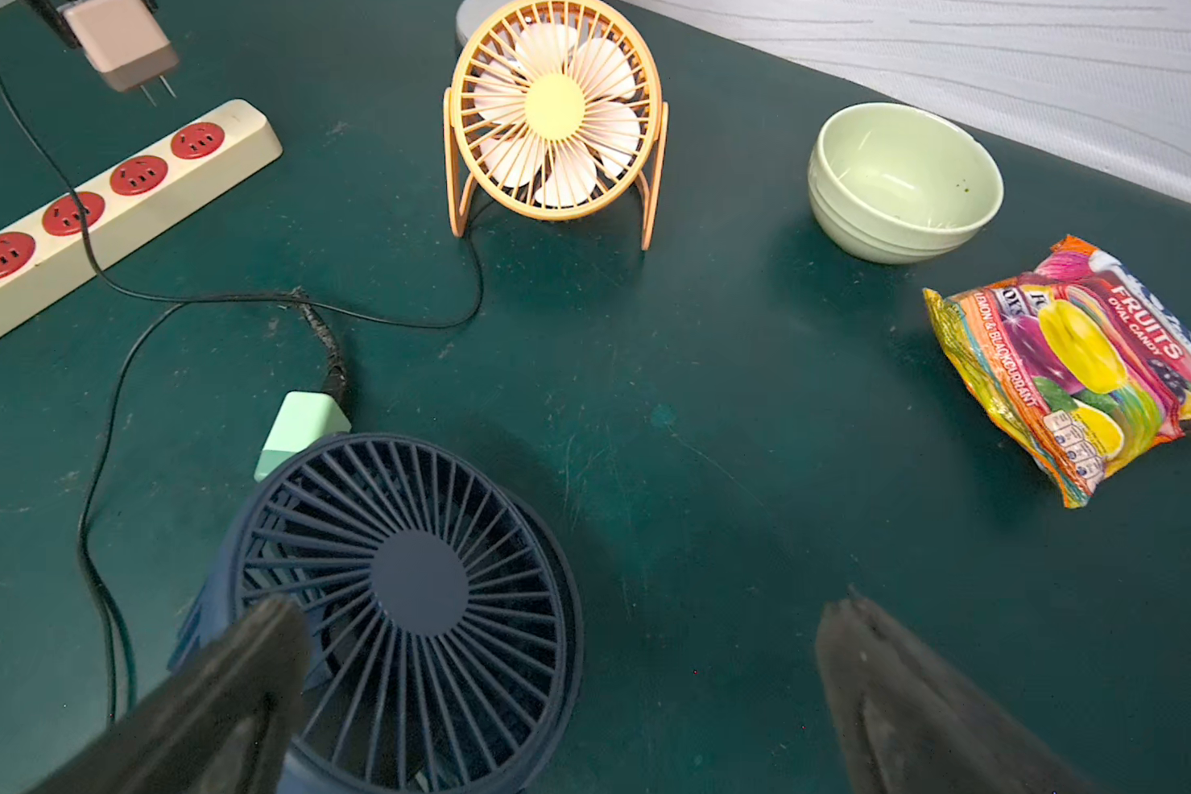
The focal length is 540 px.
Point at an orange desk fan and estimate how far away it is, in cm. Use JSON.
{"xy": [554, 104], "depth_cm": 34.7}
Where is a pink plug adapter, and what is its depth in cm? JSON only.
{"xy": [93, 14], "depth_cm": 30.2}
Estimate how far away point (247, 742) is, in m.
0.08
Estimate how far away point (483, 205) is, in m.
0.43
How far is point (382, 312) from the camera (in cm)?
37.2
